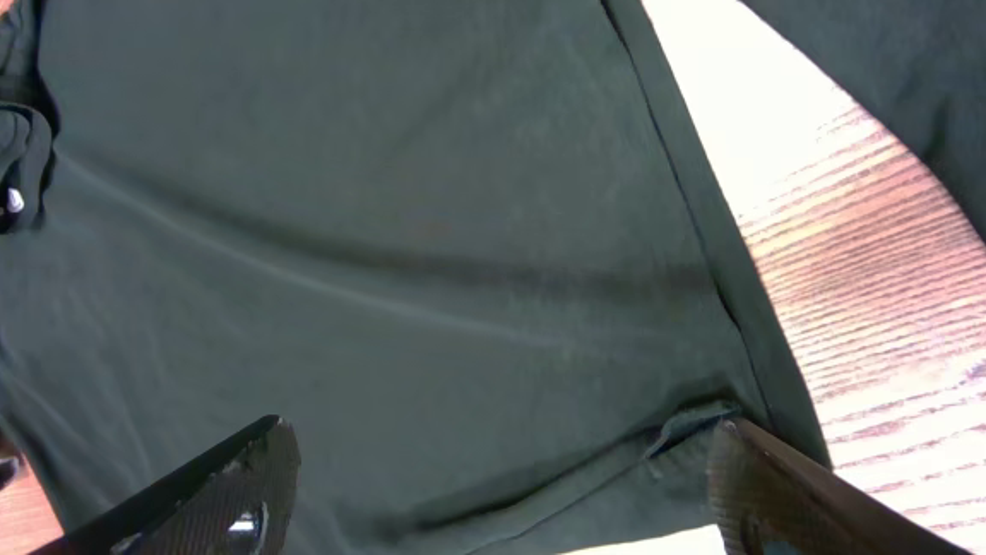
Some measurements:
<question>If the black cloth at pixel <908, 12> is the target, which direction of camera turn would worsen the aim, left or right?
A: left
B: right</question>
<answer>A</answer>
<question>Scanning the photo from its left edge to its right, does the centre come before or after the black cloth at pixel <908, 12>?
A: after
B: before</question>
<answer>B</answer>
